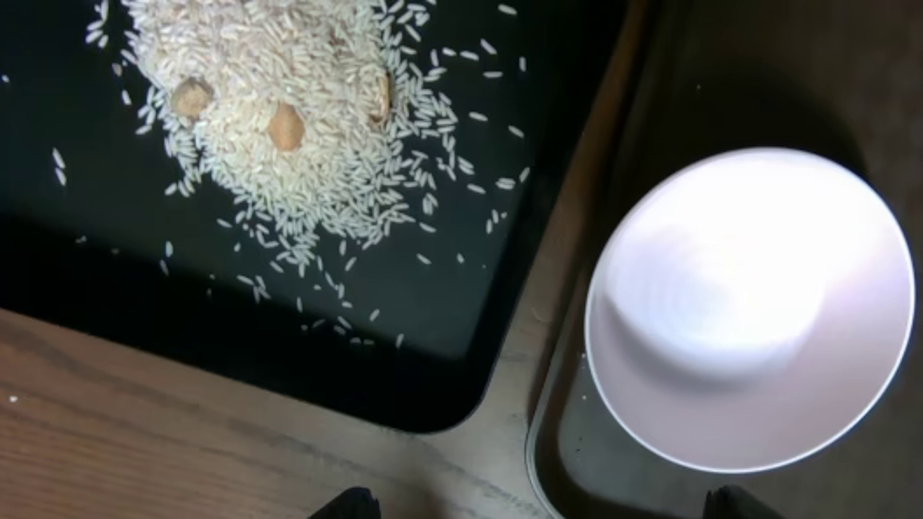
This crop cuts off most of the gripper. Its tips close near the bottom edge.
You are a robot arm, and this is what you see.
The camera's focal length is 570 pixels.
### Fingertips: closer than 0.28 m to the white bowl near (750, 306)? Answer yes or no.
Yes.

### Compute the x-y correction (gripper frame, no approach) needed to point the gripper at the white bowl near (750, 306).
Right by 0.091 m, down by 0.031 m.

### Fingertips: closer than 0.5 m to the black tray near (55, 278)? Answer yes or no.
Yes.

